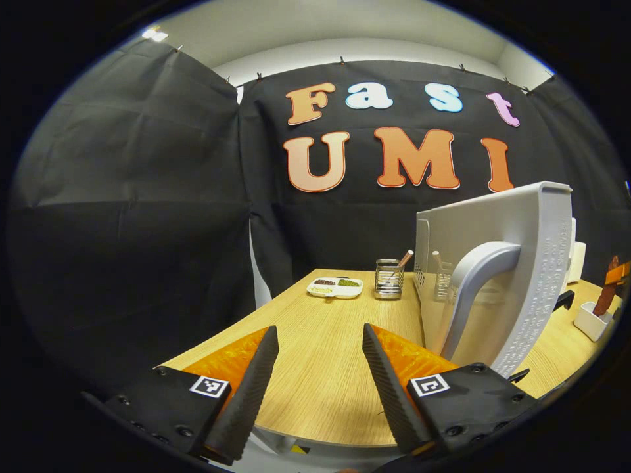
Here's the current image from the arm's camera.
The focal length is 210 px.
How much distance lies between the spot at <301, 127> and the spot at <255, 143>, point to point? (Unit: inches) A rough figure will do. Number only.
11
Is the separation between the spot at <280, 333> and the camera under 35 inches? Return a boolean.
True
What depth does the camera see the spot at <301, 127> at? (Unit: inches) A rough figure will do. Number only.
35
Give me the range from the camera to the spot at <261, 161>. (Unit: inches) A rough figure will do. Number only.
40
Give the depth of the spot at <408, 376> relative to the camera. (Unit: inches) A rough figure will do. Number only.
3
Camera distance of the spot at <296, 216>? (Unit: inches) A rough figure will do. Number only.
38
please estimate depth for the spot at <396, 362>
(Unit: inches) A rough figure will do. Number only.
3
